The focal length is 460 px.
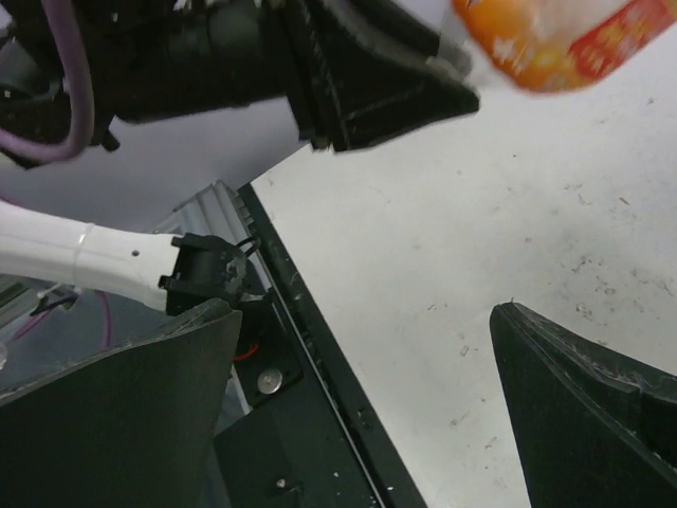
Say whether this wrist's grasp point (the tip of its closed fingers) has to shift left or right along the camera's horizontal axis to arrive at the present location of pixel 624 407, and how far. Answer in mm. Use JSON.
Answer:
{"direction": "right", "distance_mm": 38}

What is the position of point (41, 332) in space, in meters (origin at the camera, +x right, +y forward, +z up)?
(-0.449, 0.727, -0.120)

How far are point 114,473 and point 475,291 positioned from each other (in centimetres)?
44.6

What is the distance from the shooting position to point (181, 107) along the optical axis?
0.264 metres

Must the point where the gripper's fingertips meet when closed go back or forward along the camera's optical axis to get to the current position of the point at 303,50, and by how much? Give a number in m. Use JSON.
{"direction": "forward", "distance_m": 0.072}

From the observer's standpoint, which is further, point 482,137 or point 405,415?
point 482,137

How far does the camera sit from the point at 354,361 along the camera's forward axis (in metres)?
0.501

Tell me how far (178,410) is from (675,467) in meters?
0.096

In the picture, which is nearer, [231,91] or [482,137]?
[231,91]

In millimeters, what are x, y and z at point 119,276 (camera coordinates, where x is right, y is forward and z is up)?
(-207, 451, -22)

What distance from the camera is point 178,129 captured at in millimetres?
677

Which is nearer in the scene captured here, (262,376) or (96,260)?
(96,260)

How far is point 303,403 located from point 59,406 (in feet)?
1.462

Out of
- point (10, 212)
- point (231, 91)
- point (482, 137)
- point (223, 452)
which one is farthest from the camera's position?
point (482, 137)

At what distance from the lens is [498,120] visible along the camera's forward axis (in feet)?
1.989

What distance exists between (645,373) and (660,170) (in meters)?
0.502

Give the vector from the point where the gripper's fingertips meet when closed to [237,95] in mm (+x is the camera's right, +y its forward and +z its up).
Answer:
(-63, 106, 105)

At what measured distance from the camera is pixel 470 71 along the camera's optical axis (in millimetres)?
276

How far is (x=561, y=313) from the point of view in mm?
437

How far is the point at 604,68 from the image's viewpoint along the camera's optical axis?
20.5cm

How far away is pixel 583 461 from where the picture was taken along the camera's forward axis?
0.275ft

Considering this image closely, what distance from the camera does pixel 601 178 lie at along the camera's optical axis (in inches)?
19.63

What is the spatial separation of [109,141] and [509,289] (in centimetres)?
38.3

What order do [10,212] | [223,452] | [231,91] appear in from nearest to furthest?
[231,91] → [10,212] → [223,452]

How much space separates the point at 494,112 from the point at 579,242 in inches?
9.40

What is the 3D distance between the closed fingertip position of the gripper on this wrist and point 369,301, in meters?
0.388

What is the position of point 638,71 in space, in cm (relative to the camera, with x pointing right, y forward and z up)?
(38.6, 55.8, 23.5)
